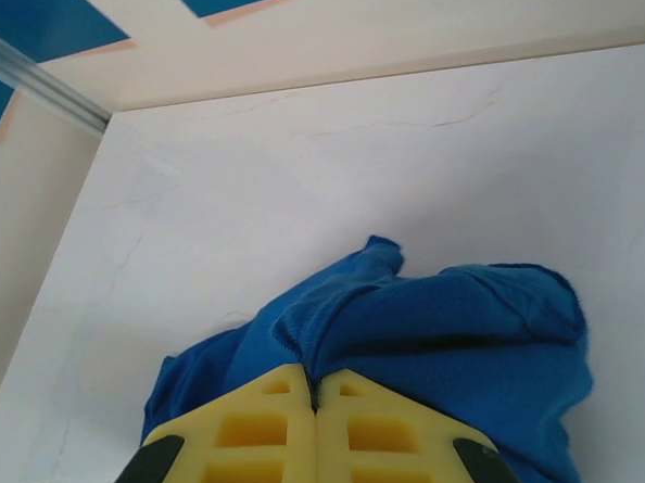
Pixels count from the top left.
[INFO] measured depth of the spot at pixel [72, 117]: 740 millimeters
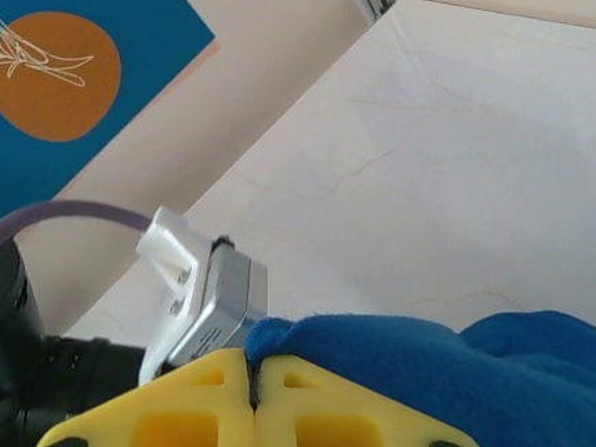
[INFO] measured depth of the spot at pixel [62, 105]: 651 millimeters
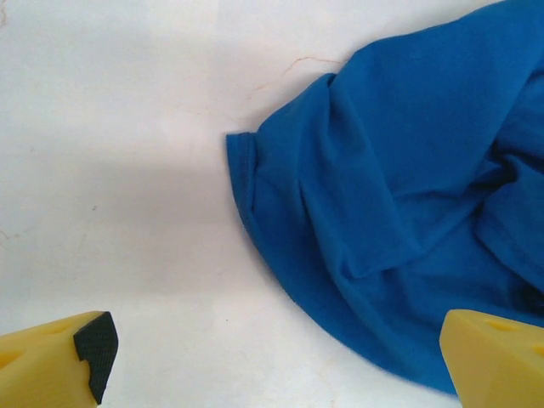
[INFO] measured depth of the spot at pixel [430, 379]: 206 millimeters
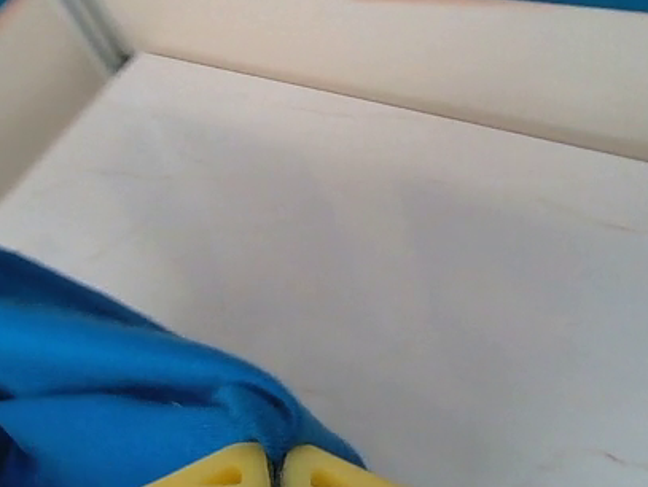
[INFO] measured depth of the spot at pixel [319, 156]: 597 millimeters
